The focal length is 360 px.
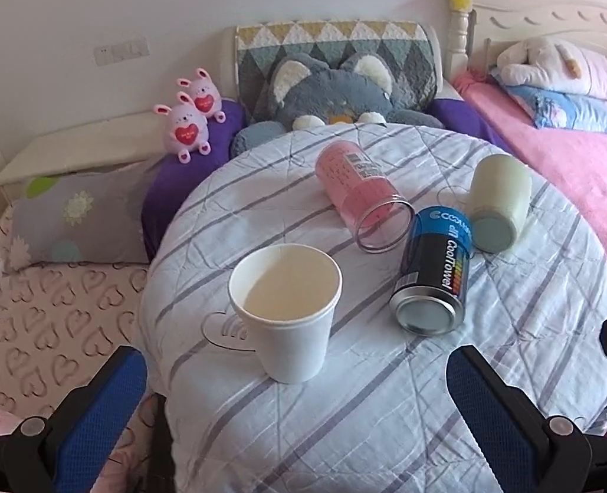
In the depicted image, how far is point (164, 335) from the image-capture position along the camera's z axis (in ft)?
1.062

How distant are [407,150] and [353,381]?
15.29 inches

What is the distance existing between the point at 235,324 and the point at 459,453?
0.221 metres

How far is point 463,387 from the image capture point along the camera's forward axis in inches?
3.91

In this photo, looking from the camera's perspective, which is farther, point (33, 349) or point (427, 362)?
point (33, 349)

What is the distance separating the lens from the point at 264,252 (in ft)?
0.867

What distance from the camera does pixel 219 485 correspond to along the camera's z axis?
0.870ft

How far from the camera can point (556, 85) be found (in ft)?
3.194

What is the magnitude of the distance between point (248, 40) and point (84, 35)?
76.1 cm

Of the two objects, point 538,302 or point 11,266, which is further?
point 11,266

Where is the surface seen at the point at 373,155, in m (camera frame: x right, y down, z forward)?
(0.106, -0.136, 0.529)

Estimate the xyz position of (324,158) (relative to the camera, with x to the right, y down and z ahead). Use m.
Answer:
(0.026, -0.105, 0.426)

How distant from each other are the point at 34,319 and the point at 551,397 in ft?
3.883

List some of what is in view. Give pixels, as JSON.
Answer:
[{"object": "white paper cup", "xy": [285, 311]}]

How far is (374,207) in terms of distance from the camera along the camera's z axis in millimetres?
349

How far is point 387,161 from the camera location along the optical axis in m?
0.515

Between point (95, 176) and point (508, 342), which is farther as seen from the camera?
point (95, 176)

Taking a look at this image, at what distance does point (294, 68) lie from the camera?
3.357ft
